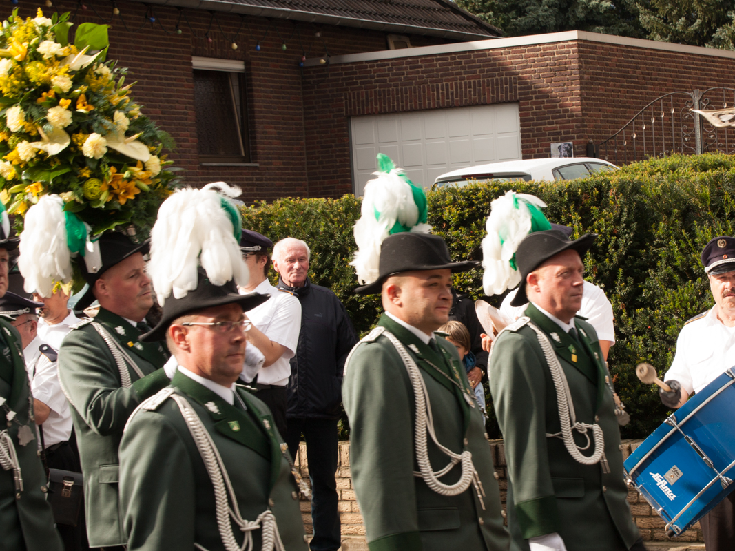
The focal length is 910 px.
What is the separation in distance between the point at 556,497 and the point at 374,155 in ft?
43.3

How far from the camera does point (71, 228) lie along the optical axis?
4.07 meters

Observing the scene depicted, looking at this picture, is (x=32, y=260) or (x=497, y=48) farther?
(x=497, y=48)

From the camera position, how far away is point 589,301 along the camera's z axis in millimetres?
5945

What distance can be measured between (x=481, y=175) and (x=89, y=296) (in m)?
8.29

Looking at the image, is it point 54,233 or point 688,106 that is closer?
point 54,233

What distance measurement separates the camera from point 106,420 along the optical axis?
3.63 metres

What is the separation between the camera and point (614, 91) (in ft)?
52.3

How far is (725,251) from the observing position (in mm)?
5375

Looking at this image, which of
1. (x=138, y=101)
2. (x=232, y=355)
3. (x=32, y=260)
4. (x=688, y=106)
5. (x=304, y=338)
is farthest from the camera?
(x=688, y=106)

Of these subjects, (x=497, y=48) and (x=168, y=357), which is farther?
(x=497, y=48)

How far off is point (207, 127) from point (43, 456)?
11.3m

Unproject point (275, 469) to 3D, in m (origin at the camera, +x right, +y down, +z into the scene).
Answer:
(-0.31, 0.65, 3.04)

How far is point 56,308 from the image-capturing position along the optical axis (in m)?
5.98

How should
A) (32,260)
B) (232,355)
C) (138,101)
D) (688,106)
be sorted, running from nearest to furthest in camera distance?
(232,355) < (32,260) < (138,101) < (688,106)

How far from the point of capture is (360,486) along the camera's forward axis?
3.35 meters

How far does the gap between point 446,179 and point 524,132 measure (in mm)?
4172

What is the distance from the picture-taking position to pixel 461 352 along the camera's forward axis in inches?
249

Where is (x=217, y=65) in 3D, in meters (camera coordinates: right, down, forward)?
(-2.54, -3.56, 15.47)

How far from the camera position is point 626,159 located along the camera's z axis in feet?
52.1

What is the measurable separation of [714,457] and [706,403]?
0.28 meters

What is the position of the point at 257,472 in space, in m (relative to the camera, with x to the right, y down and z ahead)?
(-0.36, 0.65, 3.01)

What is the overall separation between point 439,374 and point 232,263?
3.29 ft
